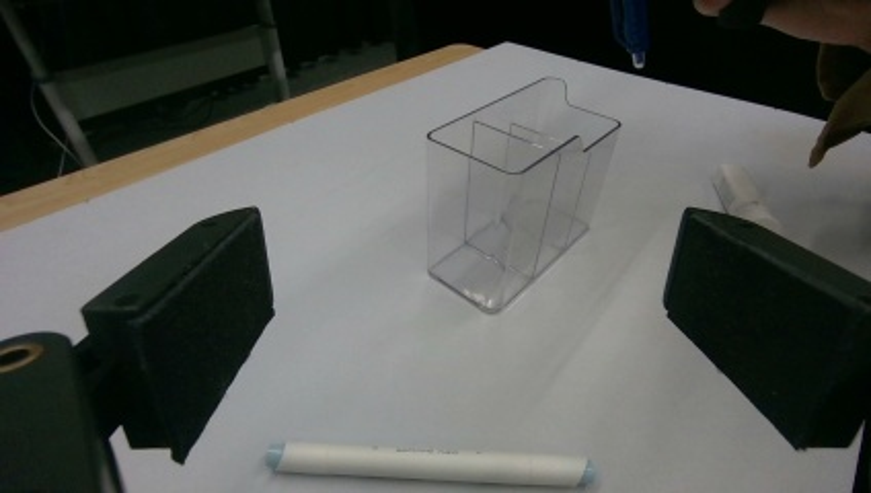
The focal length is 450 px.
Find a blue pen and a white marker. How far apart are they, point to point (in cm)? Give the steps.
Blue pen: at (629, 29), depth ≈ 23.1 cm
White marker: at (498, 467), depth ≈ 19.9 cm
Difference in the image plane ≈ 22.4 cm
Depth difference = 23.1 − 19.9 = 3.2 cm
Total distance = √(difference in the image plane² + depth difference²) = √(22.4² + 3.2²) = 22.6 cm
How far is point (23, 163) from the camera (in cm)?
143.4
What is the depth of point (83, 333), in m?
0.265
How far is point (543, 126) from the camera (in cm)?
31.9
